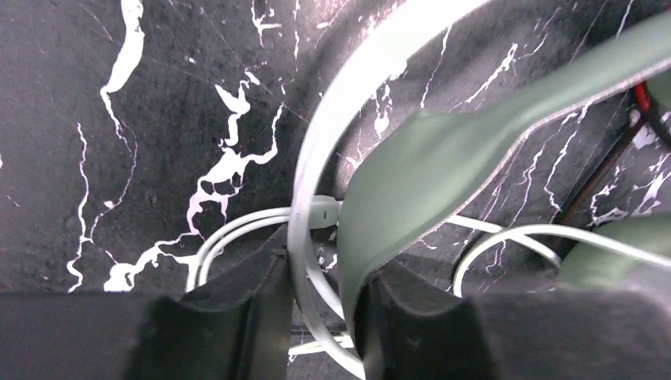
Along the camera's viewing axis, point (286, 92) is 126 millimetres out.
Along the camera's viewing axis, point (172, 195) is 136 millimetres out.
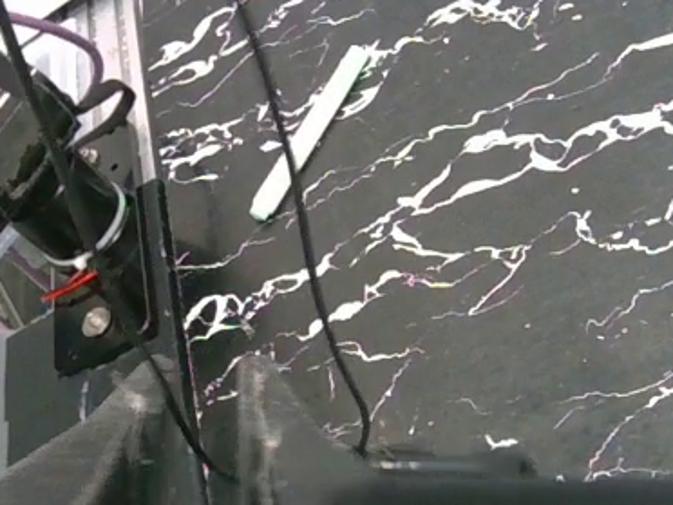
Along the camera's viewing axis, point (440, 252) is 384 millimetres out.
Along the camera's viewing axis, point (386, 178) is 424 millimetres out.
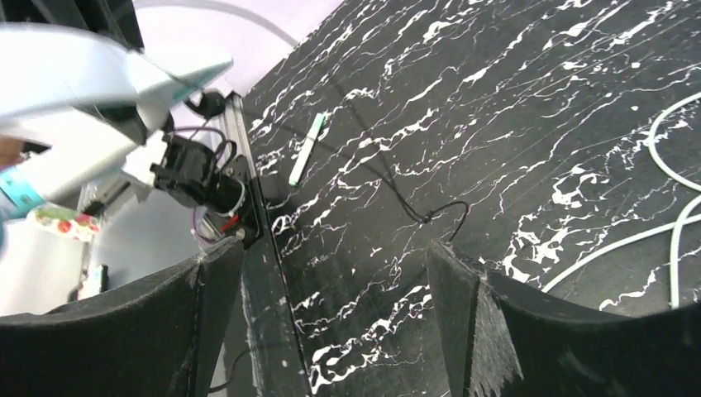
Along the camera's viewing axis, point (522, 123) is 375 millimetres out.
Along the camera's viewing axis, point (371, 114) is 512 millimetres out.
